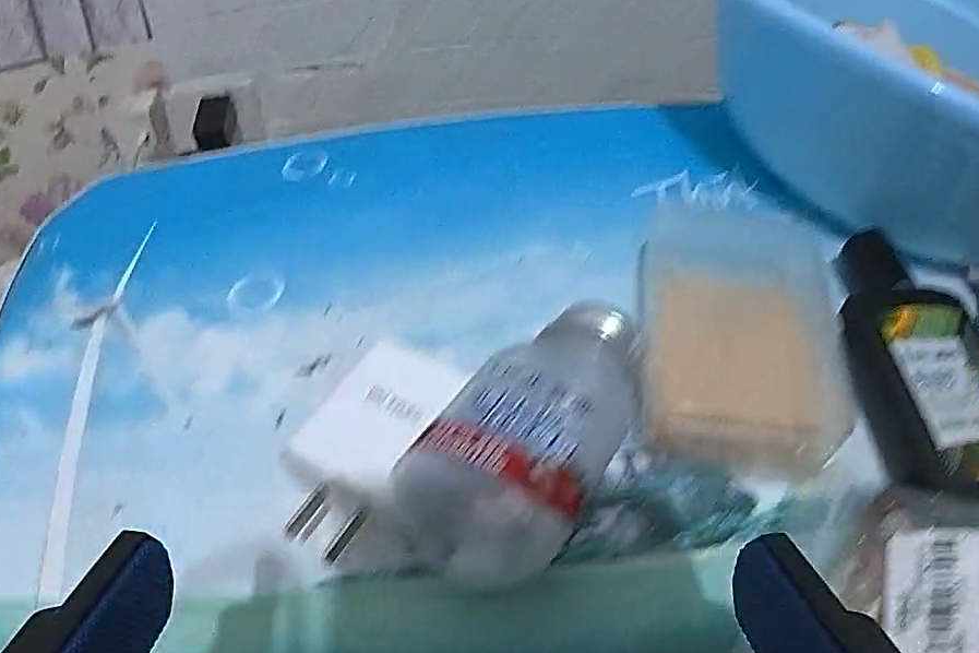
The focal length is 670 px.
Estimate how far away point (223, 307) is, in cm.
23.6
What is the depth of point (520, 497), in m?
0.135
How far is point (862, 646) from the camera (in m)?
0.068
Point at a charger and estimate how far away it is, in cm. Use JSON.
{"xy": [346, 450], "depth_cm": 16.5}
